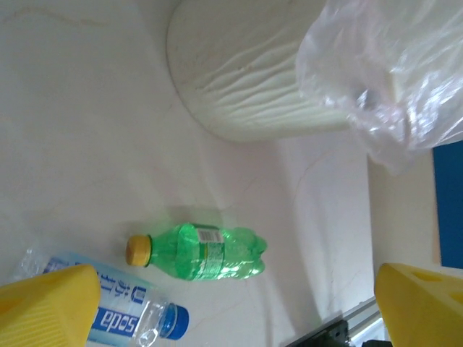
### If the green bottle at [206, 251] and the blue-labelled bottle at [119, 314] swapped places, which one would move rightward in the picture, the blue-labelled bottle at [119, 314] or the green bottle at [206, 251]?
the blue-labelled bottle

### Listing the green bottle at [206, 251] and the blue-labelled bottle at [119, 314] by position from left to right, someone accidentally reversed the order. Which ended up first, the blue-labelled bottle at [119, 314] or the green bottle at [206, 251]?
the green bottle

